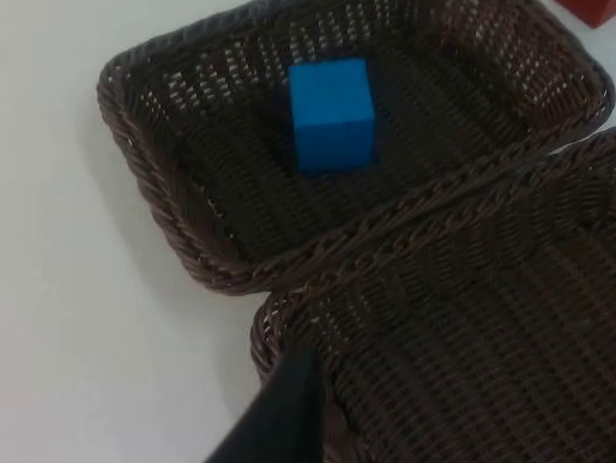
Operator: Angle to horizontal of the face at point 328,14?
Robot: Approx. 73 deg
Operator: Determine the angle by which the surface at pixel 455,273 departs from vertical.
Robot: Approx. 22 deg
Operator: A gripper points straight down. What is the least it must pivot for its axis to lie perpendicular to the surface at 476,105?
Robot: Approx. 2 deg
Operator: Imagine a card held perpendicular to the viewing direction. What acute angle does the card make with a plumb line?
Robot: Approx. 61 deg
